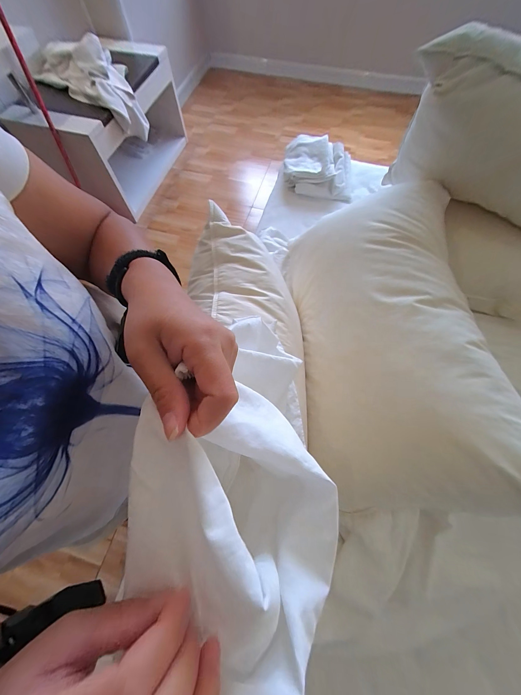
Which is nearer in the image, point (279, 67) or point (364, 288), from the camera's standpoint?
point (364, 288)

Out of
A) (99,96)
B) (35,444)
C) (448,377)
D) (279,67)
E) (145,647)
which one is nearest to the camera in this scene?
(145,647)

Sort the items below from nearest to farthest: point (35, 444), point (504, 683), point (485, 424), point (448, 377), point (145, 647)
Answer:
point (145, 647) → point (35, 444) → point (485, 424) → point (448, 377) → point (504, 683)

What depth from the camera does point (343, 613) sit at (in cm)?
45.0

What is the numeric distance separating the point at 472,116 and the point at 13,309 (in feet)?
2.746

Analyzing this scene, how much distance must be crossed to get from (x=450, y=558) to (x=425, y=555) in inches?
1.84

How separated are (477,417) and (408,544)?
1.033 feet

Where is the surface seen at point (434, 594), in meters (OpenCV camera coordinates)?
(0.339, 0.481, 0.483)

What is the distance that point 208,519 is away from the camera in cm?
12.2

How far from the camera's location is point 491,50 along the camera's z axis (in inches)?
18.77

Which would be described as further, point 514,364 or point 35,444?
point 514,364

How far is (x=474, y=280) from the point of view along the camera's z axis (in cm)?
59.8

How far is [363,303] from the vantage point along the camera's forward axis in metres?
0.494

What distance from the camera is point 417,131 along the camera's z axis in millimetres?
610

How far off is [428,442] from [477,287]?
0.455 meters

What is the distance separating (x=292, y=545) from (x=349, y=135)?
2734 millimetres

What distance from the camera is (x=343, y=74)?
1910mm

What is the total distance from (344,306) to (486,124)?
0.484 m

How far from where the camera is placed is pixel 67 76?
3.444 ft

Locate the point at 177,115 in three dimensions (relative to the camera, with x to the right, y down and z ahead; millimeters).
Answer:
(-473, -1322, 1414)

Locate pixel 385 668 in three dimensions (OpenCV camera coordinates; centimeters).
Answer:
(23.3, 59.8, 46.2)

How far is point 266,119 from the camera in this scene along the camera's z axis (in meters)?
1.802

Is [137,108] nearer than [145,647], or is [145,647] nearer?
[145,647]
